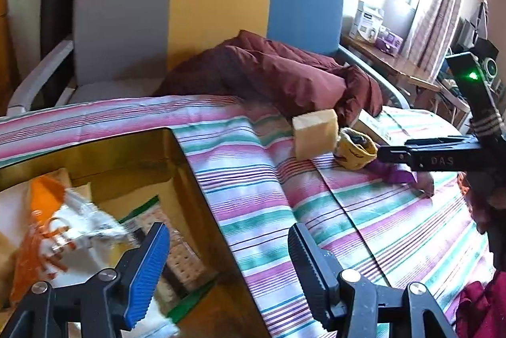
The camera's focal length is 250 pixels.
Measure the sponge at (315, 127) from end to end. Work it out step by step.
Physical size ~ 6.3 cm
Edges: (314, 111), (317, 155)
Size in pixels = sqrt((317 - 314)**2 + (155 - 111)**2) = 44 px
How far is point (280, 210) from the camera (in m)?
0.29
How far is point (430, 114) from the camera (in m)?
0.66
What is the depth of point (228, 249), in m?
0.19
